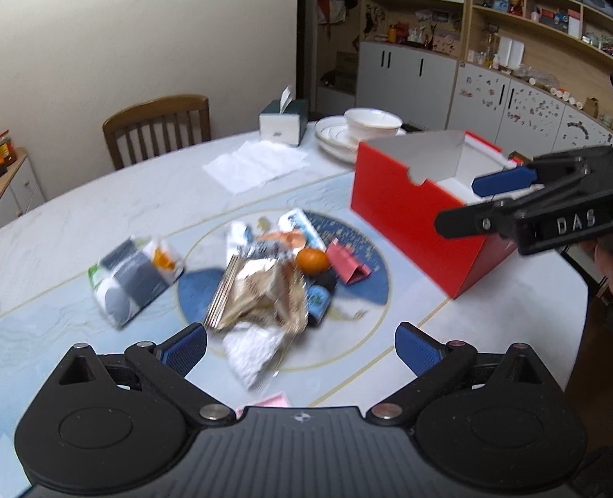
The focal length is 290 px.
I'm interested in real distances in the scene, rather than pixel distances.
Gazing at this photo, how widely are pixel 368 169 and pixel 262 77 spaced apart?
112.9 centimetres

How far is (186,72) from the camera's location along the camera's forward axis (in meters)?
0.986

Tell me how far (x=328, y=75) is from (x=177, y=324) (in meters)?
3.138

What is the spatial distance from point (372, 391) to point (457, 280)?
0.155 metres

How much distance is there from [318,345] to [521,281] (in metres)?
0.304

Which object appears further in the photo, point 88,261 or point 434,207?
point 88,261

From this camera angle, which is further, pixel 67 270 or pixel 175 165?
pixel 175 165

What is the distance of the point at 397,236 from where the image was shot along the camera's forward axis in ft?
1.195

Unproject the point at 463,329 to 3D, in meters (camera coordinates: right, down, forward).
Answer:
(0.171, 0.087, 0.277)

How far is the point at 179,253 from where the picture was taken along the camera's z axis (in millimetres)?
338

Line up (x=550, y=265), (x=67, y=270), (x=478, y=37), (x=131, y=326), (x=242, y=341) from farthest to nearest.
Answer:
(x=478, y=37), (x=550, y=265), (x=67, y=270), (x=131, y=326), (x=242, y=341)

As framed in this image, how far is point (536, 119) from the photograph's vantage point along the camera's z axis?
4.175 feet

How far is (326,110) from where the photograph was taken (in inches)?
117.12

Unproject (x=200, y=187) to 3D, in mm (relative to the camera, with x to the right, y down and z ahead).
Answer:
(-182, -106, 473)

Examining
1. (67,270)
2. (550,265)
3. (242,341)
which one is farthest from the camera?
(550,265)

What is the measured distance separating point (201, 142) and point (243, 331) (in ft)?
3.644

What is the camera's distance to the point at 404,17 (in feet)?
6.385

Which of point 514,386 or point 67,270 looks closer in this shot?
point 514,386

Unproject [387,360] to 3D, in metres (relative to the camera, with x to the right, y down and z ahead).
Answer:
(0.076, 0.104, 0.253)

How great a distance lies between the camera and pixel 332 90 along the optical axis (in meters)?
2.753

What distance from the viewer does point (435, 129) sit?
6.494 feet

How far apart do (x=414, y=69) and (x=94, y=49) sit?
2.132m

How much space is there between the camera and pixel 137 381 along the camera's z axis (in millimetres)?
79
